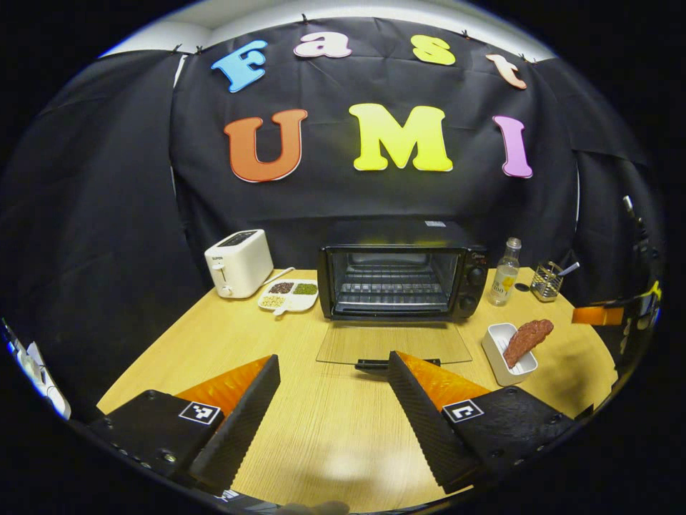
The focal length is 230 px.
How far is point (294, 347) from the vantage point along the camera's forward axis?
16.21 inches

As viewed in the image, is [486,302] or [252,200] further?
[252,200]

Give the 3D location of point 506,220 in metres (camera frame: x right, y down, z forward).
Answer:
(0.621, -0.161, 0.691)

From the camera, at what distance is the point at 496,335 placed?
0.364 metres

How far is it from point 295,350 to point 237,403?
354mm

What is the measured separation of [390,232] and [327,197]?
0.330m

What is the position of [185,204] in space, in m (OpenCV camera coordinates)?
(-0.604, -0.238, 0.705)

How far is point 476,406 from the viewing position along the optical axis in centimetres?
6.2

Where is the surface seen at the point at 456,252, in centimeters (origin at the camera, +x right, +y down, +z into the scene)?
(21.0, -1.2, 38.4)

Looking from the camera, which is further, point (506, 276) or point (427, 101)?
point (427, 101)

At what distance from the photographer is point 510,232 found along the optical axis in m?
0.706

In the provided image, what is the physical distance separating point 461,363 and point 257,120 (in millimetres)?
962

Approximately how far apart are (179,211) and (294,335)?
27.80 inches

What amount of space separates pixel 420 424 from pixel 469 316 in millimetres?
433

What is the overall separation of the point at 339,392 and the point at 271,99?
960 mm

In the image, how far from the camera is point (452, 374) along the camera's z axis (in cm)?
10.3

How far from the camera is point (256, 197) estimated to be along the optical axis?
727 millimetres

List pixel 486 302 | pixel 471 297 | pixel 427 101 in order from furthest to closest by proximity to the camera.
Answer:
1. pixel 427 101
2. pixel 486 302
3. pixel 471 297

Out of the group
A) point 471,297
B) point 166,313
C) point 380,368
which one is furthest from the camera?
point 166,313

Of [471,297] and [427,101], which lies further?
[427,101]

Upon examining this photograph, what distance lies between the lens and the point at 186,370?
316mm

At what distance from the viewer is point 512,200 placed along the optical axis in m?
0.659

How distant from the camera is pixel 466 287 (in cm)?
40.1
